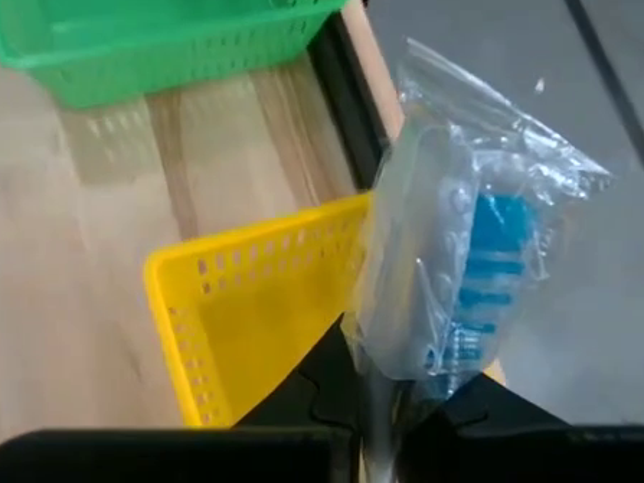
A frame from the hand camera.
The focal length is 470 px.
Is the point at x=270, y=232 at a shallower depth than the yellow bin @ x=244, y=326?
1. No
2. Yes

2

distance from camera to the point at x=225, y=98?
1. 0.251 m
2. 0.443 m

1

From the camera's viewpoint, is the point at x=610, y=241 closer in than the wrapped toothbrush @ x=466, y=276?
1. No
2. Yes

1

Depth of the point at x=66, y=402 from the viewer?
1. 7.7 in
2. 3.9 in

1

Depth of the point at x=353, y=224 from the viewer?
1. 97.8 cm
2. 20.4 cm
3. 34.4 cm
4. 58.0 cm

2

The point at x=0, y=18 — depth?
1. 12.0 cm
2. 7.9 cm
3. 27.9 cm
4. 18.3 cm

4

